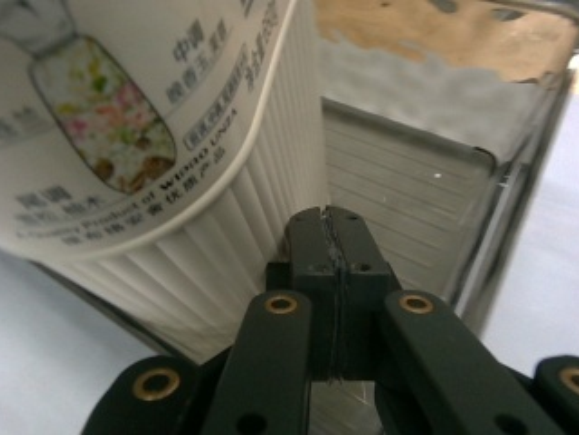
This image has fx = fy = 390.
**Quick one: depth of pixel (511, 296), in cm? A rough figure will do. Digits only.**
16

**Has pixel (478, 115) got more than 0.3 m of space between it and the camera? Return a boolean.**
False

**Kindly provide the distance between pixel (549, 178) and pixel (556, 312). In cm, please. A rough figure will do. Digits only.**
6

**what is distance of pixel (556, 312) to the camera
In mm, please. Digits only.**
154

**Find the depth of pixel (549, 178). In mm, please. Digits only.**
182

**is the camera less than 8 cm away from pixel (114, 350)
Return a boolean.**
False

